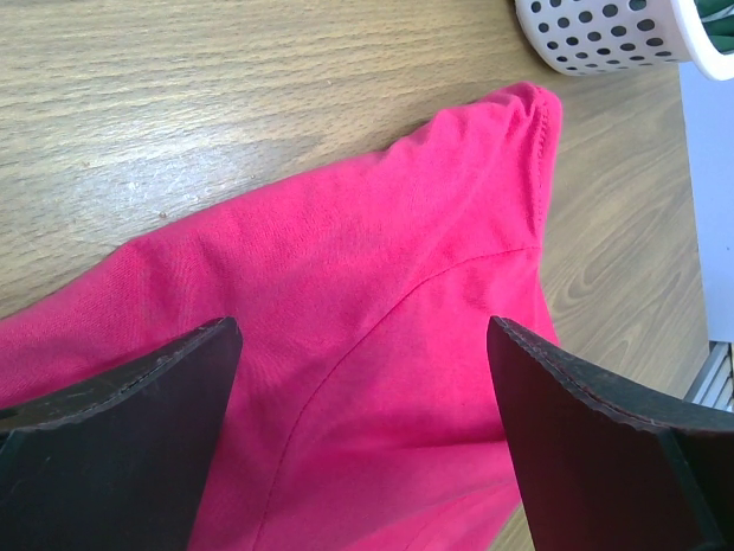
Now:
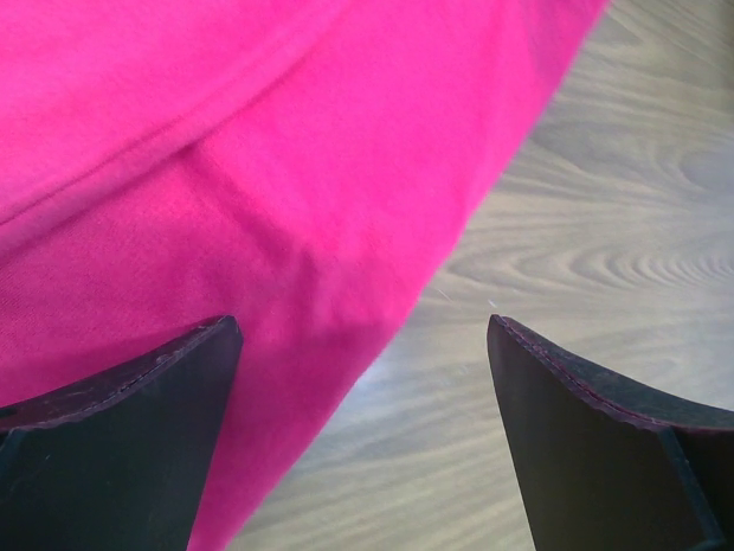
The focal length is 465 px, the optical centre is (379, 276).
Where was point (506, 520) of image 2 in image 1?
out of view
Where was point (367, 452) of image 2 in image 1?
out of view
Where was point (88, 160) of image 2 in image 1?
out of view
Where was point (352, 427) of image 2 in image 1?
out of view
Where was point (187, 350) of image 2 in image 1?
on the gripper
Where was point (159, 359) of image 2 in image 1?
on the gripper
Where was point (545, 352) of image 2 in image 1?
on the gripper
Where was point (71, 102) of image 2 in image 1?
out of view
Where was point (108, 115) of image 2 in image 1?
out of view
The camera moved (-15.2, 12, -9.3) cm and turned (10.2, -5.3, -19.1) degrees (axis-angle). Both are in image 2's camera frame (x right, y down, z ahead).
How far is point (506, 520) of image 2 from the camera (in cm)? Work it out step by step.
In image 1: out of view, so can't triangulate
Depth by eye ≈ 23.9 cm
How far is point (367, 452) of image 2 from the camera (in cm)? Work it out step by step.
In image 1: out of view, so can't triangulate
Depth by eye ≈ 18.7 cm
